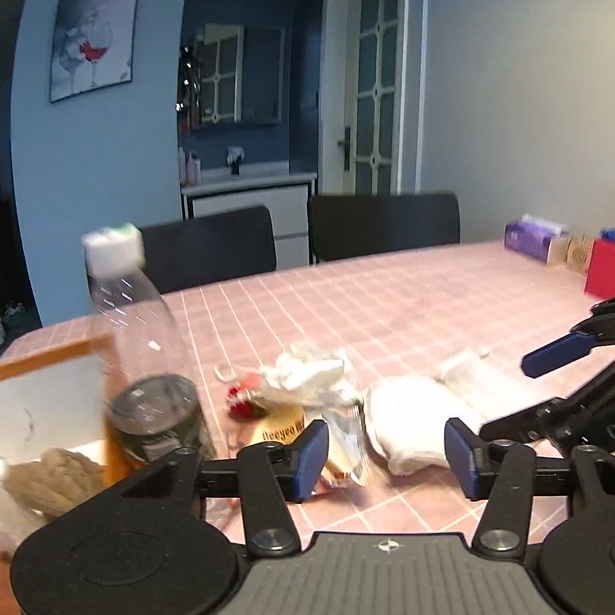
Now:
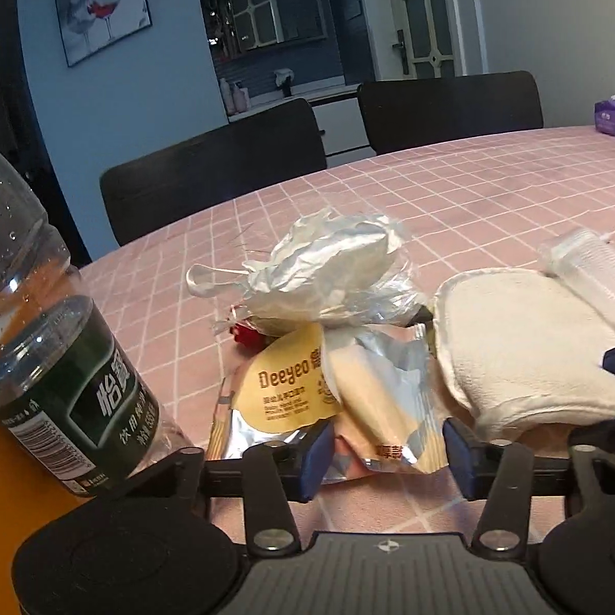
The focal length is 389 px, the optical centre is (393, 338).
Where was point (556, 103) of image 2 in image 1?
[475, 215]
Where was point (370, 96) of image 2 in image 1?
[319, 208]
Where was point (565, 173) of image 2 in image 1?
[468, 294]
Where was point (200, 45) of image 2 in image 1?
[168, 112]
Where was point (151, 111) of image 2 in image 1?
[114, 168]
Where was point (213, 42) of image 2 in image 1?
[180, 107]
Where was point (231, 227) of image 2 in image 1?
[203, 316]
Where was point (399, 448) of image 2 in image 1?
[348, 473]
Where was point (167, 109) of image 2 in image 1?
[129, 169]
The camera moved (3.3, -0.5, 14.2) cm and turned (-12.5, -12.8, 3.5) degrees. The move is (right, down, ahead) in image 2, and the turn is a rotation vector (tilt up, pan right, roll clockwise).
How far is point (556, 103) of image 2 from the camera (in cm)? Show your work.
Same point in image 1: (475, 215)
Lens distortion: too large to triangulate
Depth ≈ 86.8 cm
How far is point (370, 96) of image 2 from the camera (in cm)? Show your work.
Same point in image 1: (319, 208)
Lens distortion: too large to triangulate
Depth ≈ 64.5 cm
